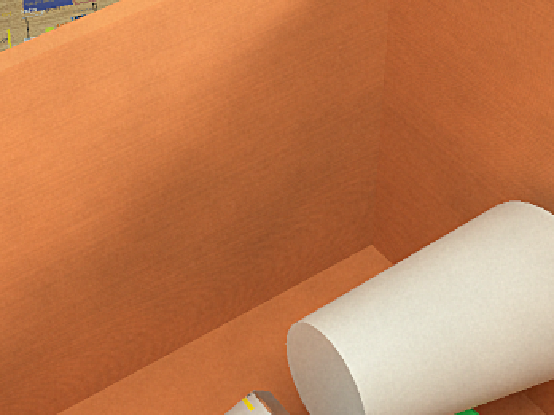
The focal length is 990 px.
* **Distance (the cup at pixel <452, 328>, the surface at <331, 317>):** 45 mm
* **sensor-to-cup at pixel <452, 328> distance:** 380 mm
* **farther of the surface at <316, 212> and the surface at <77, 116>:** The surface at <316, 212>
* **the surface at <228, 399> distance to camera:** 510 mm
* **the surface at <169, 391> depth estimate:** 514 mm
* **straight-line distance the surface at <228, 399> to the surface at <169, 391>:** 31 mm
